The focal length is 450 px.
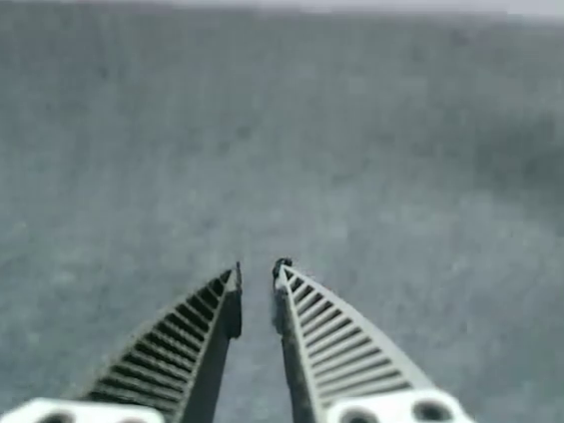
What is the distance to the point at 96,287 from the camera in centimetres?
21.7

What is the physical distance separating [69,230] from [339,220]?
149mm

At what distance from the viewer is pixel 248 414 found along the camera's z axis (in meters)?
0.187

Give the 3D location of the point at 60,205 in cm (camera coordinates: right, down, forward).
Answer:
(-12.1, -0.4, 24.3)

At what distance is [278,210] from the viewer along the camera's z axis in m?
0.263

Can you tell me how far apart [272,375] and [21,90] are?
248mm

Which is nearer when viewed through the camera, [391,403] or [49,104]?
[391,403]

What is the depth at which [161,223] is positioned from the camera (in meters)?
0.245

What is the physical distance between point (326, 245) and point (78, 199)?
0.140 m

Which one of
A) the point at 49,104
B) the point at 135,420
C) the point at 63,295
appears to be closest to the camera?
the point at 135,420

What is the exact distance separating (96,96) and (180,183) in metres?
0.101

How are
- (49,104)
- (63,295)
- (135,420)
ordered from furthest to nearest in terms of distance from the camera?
(49,104) → (63,295) → (135,420)

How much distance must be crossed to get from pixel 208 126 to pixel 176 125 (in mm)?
22

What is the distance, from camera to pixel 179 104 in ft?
1.011

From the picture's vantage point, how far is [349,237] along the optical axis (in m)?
0.259

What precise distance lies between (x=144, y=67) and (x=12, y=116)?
97 mm

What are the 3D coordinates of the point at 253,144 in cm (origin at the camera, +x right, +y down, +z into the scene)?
(-1.8, -4.3, 28.7)

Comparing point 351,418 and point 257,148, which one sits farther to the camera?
point 257,148

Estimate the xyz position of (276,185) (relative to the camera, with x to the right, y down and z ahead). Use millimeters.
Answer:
(-4, -16, 275)

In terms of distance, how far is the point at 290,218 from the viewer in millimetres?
260

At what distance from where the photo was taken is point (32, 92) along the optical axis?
29.6cm

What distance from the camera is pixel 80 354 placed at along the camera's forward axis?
0.197 m

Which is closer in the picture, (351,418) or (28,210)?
(351,418)
